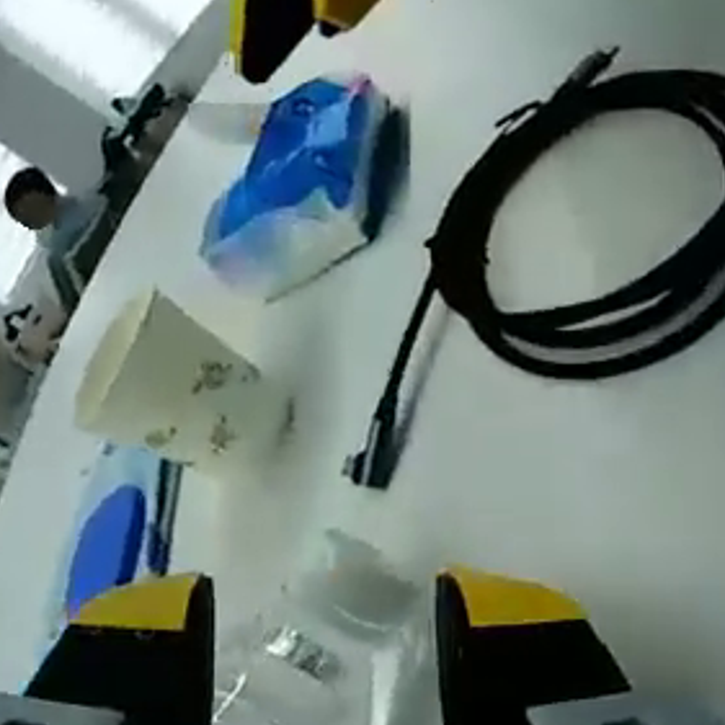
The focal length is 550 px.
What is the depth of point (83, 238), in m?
2.12
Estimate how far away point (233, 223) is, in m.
0.30
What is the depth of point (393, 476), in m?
0.19
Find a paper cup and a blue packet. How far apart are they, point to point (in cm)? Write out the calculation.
Paper cup: pixel (179, 377), depth ~ 21.4 cm
Blue packet: pixel (300, 187), depth ~ 28.2 cm
Gap across the image ~ 10.4 cm
Depth gap = 28.2 - 21.4 = 6.8 cm
Total distance = sqrt(gap across the image**2 + depth gap**2) = sqrt(10.4**2 + 6.8**2) = 12.4 cm
